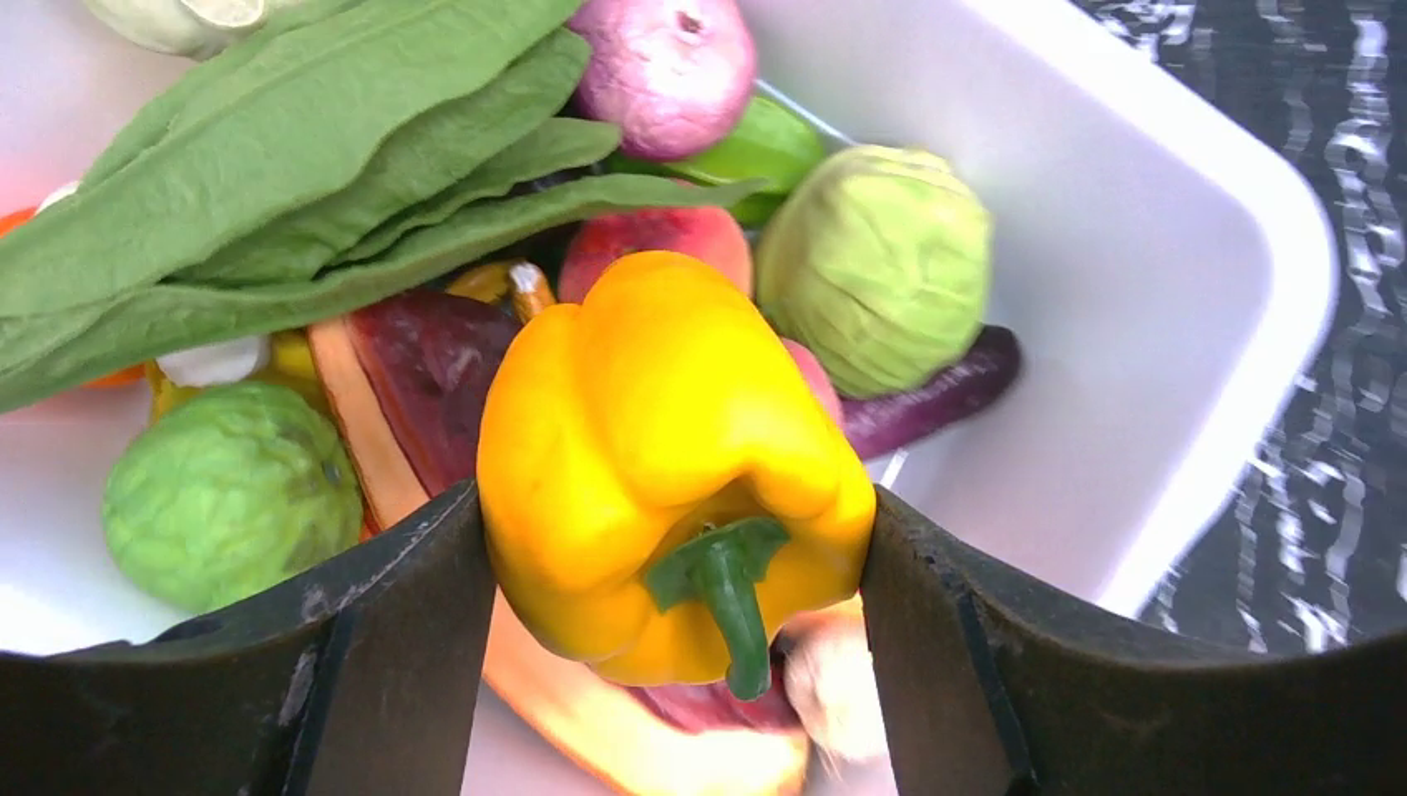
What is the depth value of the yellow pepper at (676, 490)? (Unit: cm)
11.0 cm
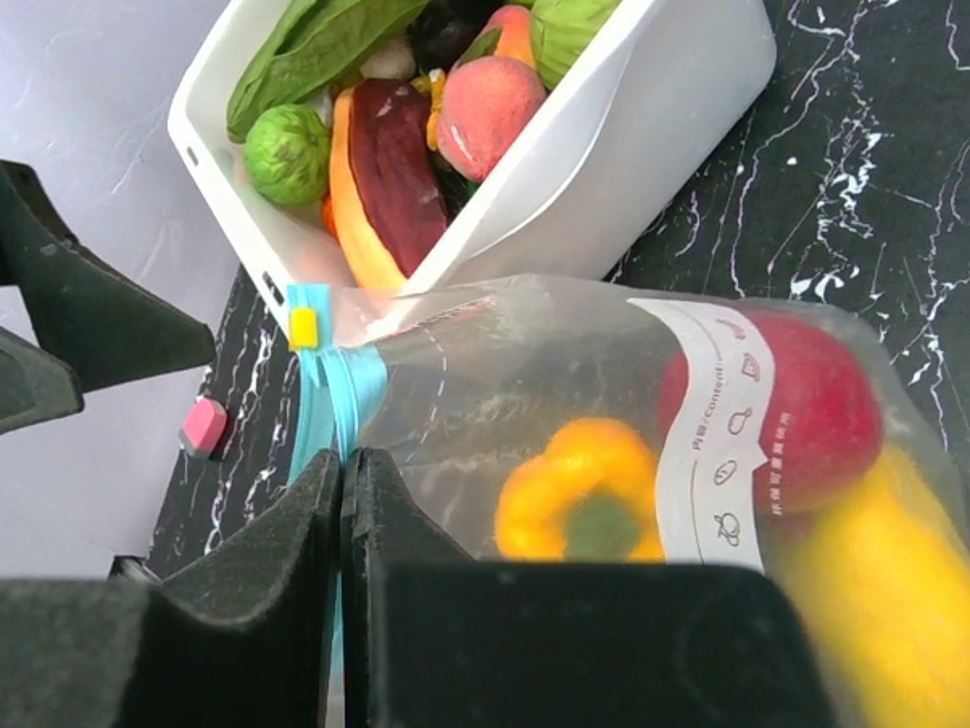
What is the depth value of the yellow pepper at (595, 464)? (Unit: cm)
20.5 cm
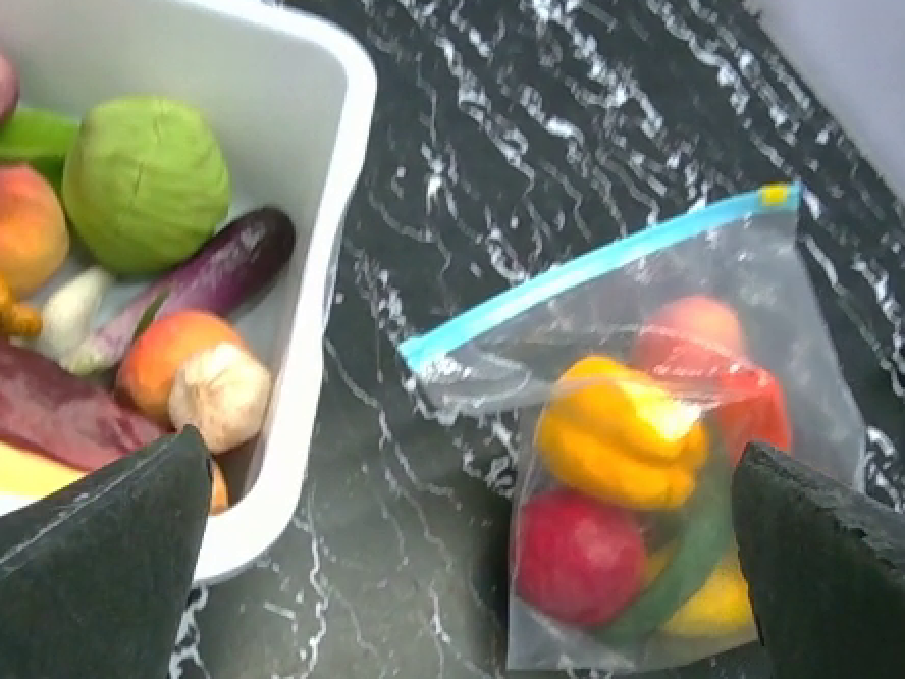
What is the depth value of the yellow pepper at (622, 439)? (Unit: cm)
44.0 cm
